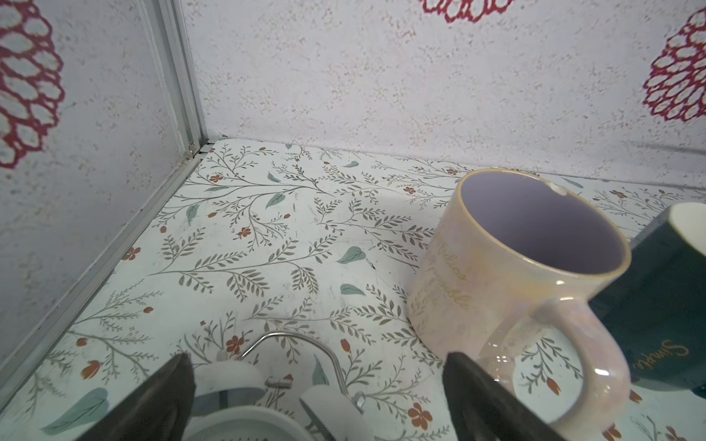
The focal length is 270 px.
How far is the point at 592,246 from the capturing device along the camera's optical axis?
0.565 ft

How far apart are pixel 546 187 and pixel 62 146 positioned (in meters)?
0.41

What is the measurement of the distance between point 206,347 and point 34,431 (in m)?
0.10

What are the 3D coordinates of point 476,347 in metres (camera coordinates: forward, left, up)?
(0.186, -0.079, -0.077)

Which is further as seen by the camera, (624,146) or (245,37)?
(624,146)

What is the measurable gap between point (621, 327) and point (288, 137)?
1.430 feet

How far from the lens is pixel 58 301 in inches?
9.20

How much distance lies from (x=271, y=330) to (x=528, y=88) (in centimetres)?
46.8

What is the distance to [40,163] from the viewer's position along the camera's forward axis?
0.21m

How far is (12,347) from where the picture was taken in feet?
0.64

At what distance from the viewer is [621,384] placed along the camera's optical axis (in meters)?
0.13

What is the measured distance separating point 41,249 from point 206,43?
0.31 metres

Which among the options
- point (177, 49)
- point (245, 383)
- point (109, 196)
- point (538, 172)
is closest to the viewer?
point (245, 383)

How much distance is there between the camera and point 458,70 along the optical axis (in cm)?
40.2

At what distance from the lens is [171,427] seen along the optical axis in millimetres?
75

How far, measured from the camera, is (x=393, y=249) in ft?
0.96

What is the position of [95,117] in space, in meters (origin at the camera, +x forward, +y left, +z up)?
(0.259, 0.282, 0.106)

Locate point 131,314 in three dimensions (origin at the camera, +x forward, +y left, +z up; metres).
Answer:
(0.197, 0.179, -0.072)

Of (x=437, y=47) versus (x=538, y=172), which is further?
(x=538, y=172)

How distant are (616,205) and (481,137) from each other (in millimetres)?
192

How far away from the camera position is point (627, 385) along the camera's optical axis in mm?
127

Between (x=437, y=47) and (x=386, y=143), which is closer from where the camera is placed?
(x=437, y=47)

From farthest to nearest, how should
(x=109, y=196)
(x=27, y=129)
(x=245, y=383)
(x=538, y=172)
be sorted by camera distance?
(x=538, y=172)
(x=109, y=196)
(x=27, y=129)
(x=245, y=383)
